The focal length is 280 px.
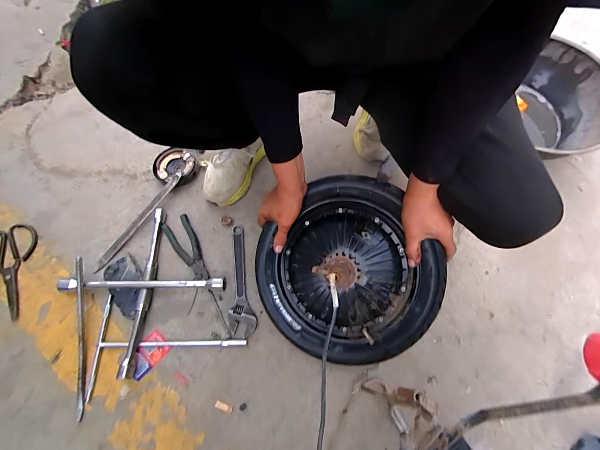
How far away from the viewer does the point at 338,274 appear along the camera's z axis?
43.3 centimetres

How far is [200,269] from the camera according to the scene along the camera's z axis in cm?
61.8

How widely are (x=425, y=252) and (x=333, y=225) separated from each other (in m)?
0.164

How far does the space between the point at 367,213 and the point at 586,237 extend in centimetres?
58.3

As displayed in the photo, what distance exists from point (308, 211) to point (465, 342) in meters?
0.426

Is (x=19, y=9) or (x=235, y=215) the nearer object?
(x=235, y=215)

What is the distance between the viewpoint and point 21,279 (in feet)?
1.937

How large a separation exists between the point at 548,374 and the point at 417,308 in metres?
0.337

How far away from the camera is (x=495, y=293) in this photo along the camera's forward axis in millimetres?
625

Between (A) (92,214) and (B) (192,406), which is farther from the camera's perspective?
(A) (92,214)

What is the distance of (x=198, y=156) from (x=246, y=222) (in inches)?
9.05

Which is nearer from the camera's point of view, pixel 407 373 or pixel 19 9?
pixel 407 373

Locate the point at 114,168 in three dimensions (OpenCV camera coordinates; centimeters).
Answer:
(-47.8, -14.7, 72.5)

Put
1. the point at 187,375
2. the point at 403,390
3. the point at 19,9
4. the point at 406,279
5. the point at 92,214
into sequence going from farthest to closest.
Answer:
1. the point at 19,9
2. the point at 92,214
3. the point at 187,375
4. the point at 406,279
5. the point at 403,390

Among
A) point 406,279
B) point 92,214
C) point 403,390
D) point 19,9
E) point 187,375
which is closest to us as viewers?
point 403,390

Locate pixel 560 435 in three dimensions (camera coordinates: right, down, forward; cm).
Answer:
(48.8, 39.4, 52.7)

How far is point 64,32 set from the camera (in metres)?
0.977

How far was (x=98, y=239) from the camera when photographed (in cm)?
64.0

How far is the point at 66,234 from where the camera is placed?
63.8 cm

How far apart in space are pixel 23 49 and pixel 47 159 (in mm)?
510

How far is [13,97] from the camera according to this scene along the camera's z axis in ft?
2.683

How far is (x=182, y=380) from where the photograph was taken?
0.546 meters

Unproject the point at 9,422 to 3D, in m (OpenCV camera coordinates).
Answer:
(-0.515, 0.351, 0.499)
